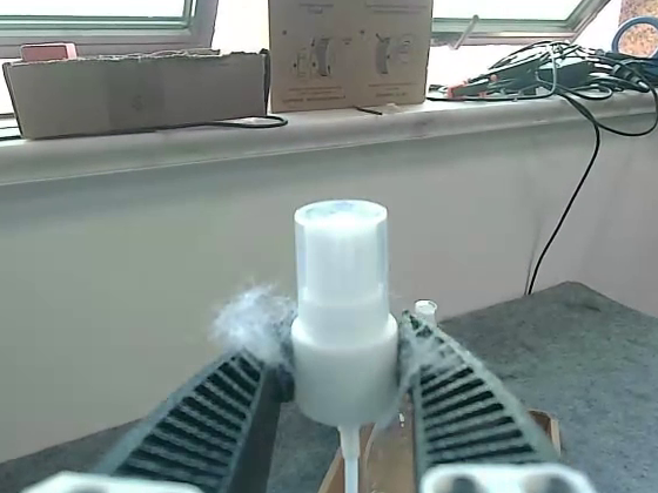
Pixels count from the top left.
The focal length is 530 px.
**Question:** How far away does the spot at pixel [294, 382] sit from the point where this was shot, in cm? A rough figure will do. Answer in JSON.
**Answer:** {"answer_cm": 12}

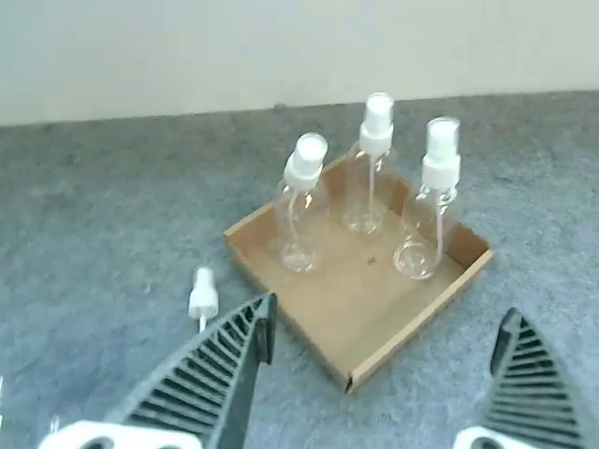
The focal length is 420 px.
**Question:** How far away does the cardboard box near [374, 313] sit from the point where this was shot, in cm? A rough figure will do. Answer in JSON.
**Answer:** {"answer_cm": 34}

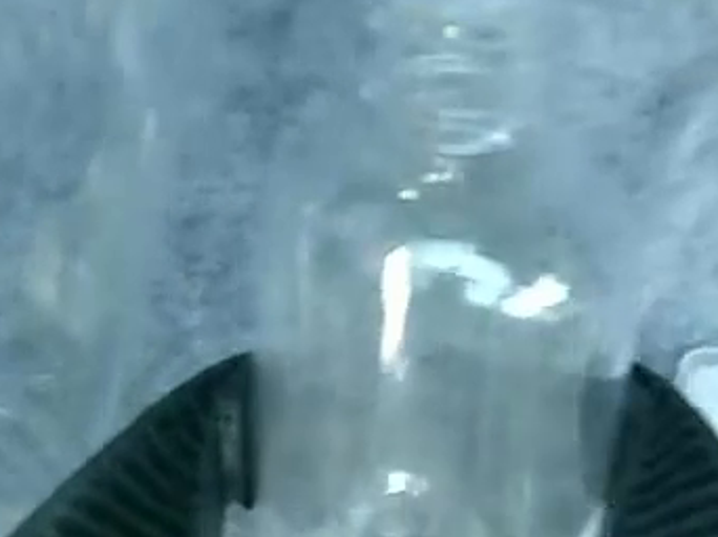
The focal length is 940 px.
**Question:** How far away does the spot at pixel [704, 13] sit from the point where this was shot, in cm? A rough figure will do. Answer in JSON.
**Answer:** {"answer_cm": 10}

